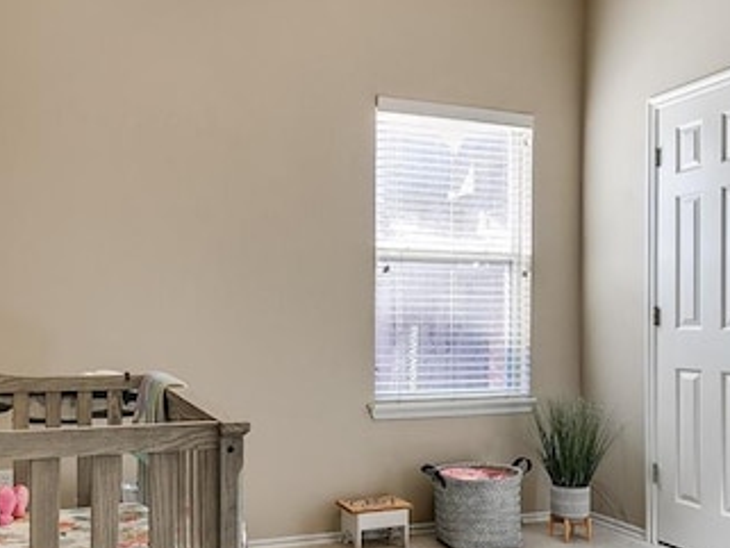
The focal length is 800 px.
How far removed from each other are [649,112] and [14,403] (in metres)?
2.91

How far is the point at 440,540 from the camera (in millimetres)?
3490

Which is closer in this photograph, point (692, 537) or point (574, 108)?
point (692, 537)

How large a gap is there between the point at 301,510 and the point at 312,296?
0.94m

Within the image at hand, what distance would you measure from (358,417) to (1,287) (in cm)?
158

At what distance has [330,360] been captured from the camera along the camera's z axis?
356cm

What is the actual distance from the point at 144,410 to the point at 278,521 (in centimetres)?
133

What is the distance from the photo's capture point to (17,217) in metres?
3.11

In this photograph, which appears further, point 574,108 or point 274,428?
point 574,108

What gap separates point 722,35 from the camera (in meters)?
3.33

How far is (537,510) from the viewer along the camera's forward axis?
3.94 meters

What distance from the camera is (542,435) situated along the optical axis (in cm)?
380

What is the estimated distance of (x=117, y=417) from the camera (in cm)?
252

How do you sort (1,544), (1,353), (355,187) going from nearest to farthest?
(1,544), (1,353), (355,187)

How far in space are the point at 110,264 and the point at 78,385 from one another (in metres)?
0.82

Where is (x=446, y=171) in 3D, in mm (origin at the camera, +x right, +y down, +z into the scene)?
(386, -481, 3839)

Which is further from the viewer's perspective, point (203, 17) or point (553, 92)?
point (553, 92)

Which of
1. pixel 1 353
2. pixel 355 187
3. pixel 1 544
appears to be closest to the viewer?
pixel 1 544

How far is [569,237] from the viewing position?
409 centimetres

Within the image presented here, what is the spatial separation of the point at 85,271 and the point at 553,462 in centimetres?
223

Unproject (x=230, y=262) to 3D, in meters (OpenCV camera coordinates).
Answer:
(-0.57, -0.04, 3.40)

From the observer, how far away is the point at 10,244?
3.09m

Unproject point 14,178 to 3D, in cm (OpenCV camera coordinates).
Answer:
(-136, -37, 311)
